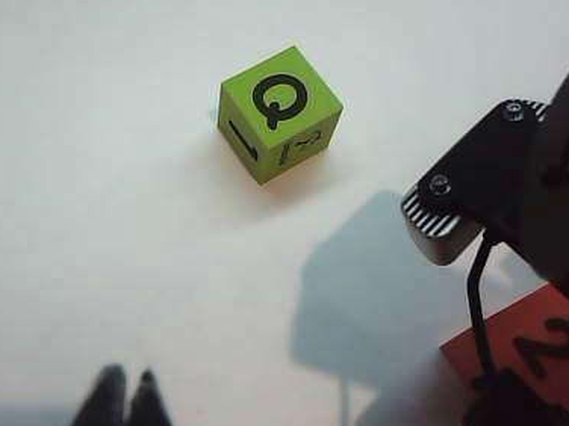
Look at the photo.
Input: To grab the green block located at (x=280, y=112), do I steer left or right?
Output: Right
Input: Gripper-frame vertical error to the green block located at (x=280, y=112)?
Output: Down by 104 mm
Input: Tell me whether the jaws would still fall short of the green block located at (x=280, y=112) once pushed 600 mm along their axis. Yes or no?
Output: No
